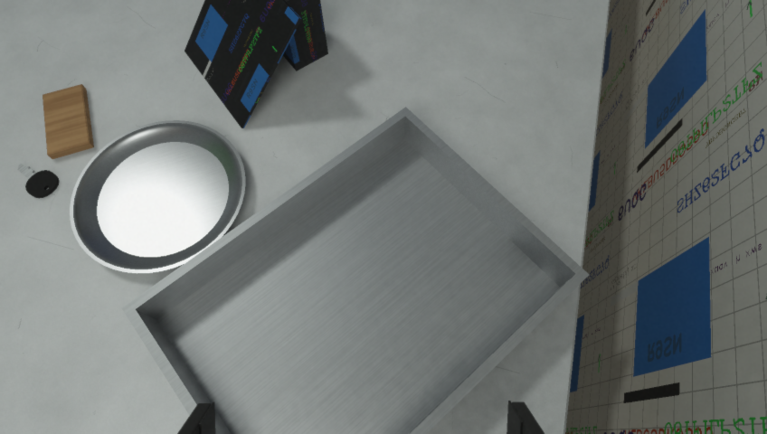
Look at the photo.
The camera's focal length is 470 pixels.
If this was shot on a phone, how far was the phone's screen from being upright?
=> 65°
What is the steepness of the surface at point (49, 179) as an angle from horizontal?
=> 1°
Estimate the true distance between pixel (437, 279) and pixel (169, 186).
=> 9.0 inches
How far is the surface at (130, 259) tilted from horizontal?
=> 23°
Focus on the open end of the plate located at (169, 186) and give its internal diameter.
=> 5.2 inches
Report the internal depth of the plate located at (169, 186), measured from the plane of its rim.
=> 0.3 inches
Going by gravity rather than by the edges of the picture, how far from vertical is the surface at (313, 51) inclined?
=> 0°
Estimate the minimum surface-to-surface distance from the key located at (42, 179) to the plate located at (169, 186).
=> 1.0 inches
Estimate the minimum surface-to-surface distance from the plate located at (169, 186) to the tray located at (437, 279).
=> 0.4 inches
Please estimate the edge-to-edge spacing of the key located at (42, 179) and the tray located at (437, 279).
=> 5.7 inches
